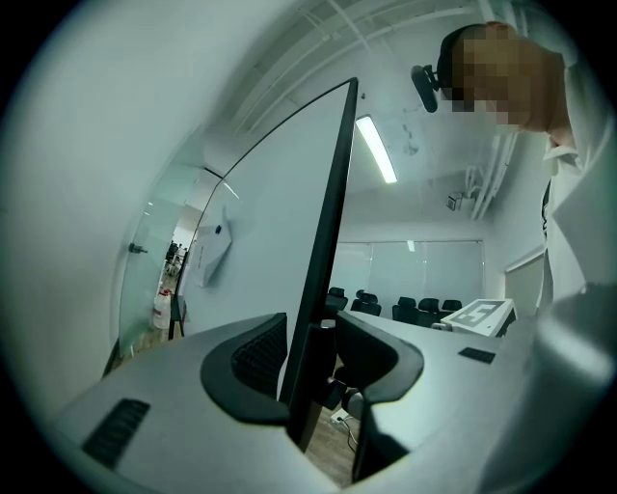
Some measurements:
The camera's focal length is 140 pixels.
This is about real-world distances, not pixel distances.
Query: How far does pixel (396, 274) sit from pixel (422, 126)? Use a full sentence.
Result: Pixel (422, 126) and pixel (396, 274) sit about 8.3 feet from each other.
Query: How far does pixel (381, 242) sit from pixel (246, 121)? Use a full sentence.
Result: Pixel (246, 121) and pixel (381, 242) sit about 11.4 feet from each other.
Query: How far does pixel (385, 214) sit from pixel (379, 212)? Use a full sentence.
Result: Pixel (379, 212) and pixel (385, 214) sit about 0.5 feet from each other.
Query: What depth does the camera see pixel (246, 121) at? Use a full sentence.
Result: The camera depth at pixel (246, 121) is 6.0 feet.
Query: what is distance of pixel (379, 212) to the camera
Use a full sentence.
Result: Pixel (379, 212) is at a depth of 10.6 feet.
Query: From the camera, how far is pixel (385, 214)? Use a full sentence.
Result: The camera sees pixel (385, 214) at a depth of 10.3 feet.
